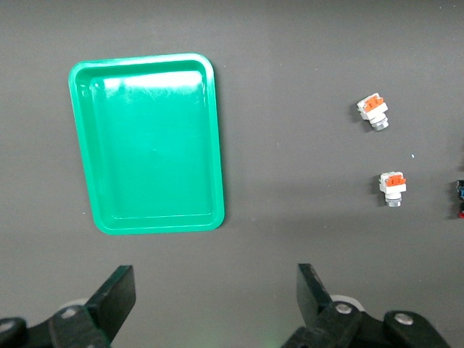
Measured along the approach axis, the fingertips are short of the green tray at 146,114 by 39cm.
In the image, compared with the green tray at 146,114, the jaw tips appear lower.
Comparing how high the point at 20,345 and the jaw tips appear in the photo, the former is lower.
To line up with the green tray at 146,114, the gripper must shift left.
